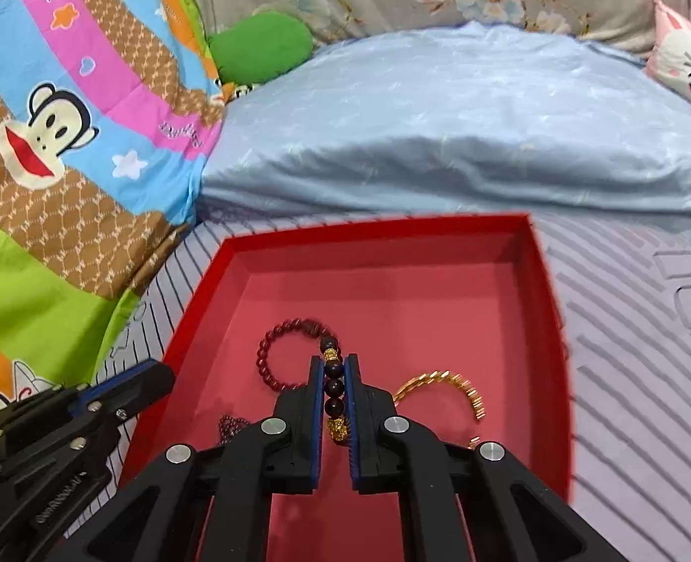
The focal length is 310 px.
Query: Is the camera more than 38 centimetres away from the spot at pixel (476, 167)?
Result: no
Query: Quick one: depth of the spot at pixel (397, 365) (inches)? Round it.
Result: About 7 inches.
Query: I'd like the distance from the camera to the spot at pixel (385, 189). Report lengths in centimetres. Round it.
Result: Maybe 35 centimetres.
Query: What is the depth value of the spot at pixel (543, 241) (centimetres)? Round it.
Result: Roughly 21 centimetres.
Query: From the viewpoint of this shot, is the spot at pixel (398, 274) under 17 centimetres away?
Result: no
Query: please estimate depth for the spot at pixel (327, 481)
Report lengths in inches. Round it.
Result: Roughly 6 inches from the viewpoint.
